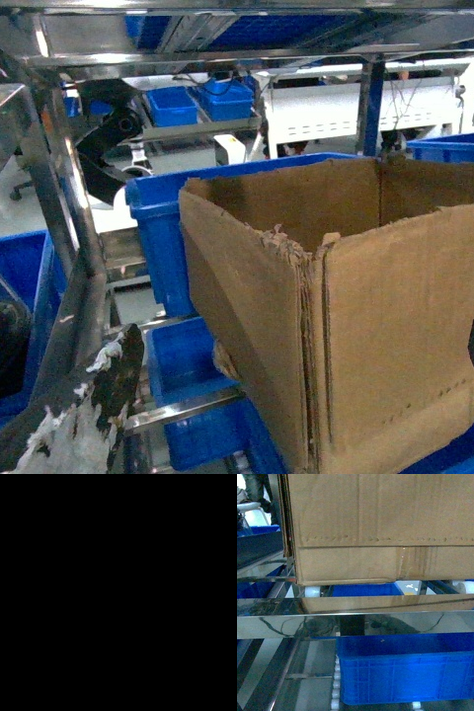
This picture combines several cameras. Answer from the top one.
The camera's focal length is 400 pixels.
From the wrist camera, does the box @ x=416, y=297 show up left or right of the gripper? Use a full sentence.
The side of the gripper that the box @ x=416, y=297 is on is the right.

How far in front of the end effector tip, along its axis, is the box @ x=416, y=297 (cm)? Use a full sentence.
The forward distance from the fingertips along the tool axis to the box @ x=416, y=297 is 13.3 centimetres.

